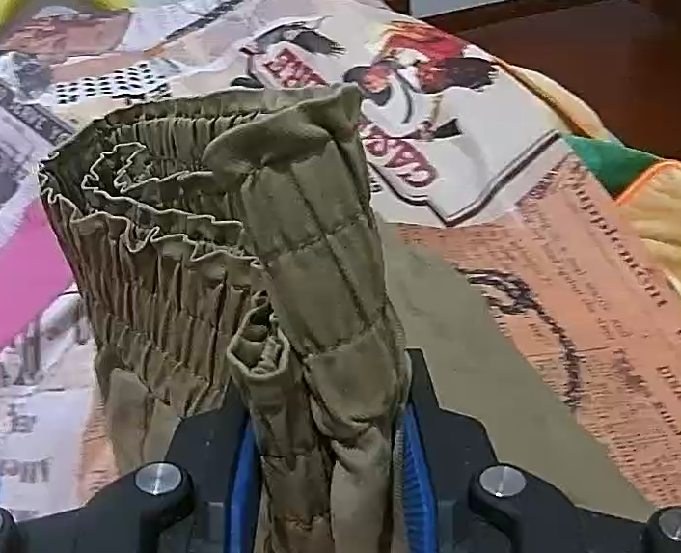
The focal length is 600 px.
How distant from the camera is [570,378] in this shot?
338 mm

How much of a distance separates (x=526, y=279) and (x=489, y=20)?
70.20 inches

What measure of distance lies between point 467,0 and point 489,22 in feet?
0.430

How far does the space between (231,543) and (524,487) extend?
0.134ft

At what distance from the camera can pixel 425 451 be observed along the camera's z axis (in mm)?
89

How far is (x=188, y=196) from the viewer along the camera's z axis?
153 millimetres

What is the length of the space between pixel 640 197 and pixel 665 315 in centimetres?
12.5

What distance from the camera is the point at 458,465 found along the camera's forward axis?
0.086 metres

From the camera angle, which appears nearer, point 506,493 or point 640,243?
point 506,493

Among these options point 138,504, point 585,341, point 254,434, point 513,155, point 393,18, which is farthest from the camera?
point 393,18

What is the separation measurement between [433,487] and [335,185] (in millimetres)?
47

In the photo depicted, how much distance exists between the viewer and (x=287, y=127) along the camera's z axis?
0.084 meters

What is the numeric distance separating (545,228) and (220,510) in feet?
1.405

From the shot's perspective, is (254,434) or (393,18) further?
(393,18)

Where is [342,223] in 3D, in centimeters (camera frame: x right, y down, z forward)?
(0.0, -0.8, 9.1)

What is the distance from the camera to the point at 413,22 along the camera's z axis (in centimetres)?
66.2

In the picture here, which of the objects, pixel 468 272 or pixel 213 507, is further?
pixel 468 272

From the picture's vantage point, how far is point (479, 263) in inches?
17.20

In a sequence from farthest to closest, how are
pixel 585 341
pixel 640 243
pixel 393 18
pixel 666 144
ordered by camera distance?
pixel 666 144
pixel 393 18
pixel 640 243
pixel 585 341

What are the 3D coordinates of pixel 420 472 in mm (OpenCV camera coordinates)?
(12, 30, 86)

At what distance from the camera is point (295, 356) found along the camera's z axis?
9.5 centimetres

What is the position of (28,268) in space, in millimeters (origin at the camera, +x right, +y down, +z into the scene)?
(-266, -2, 458)

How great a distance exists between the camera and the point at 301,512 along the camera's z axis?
0.107m
